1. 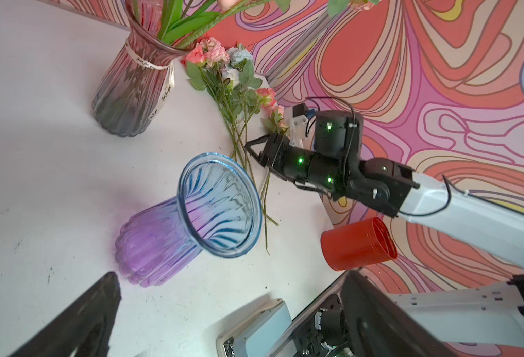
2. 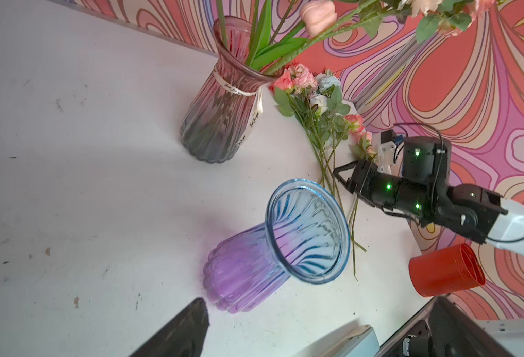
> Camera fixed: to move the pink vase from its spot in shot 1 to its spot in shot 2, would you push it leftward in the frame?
No.
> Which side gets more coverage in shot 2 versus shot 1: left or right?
Left.
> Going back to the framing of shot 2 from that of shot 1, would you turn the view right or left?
Left.
